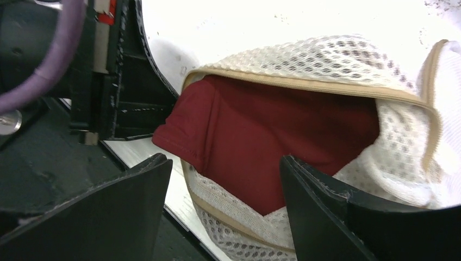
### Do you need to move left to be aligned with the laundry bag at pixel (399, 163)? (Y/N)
N

